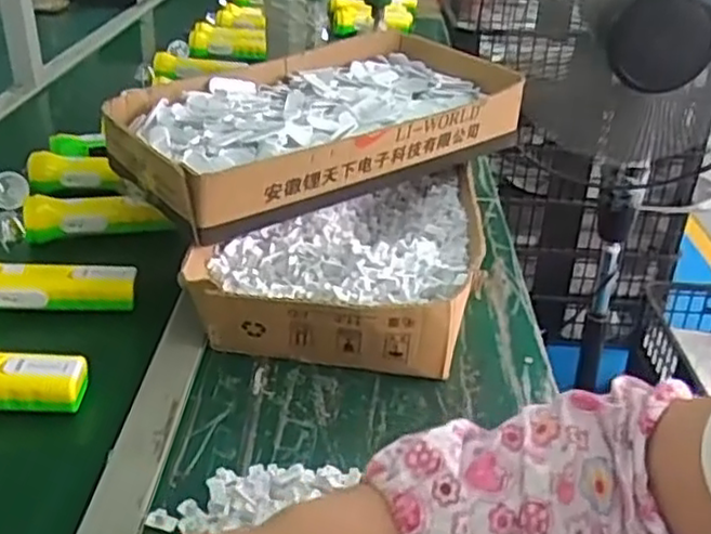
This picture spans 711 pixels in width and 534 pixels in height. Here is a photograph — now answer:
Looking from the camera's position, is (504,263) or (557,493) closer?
(557,493)

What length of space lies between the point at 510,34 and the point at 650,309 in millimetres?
700

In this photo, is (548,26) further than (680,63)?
Yes

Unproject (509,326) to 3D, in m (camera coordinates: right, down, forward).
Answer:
(0.142, 0.055, 0.692)

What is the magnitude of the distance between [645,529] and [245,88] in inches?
23.41

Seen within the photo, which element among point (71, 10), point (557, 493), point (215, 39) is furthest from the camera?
point (71, 10)

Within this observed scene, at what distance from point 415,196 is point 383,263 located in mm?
221

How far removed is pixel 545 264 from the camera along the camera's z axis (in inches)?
71.07

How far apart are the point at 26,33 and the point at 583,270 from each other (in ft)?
4.377

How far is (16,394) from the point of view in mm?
549

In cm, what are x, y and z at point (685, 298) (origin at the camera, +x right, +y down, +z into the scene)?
(73.2, 6.8, 168.1)

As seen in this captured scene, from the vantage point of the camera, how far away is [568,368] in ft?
6.261

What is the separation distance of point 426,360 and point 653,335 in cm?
112.5

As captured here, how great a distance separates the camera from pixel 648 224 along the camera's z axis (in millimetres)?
1713

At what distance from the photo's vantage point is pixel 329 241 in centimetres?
73.8

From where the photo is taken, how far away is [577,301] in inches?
72.84

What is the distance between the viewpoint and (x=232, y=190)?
619mm

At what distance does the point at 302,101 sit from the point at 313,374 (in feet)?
1.081

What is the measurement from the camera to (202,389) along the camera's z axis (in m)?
0.596

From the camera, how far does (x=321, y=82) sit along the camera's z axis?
832 millimetres

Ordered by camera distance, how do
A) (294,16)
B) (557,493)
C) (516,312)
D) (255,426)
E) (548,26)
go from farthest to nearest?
(548,26) > (294,16) > (516,312) > (255,426) > (557,493)

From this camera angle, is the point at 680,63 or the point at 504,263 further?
the point at 680,63

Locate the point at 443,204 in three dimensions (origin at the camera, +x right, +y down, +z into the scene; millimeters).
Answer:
(93, -67, 783)
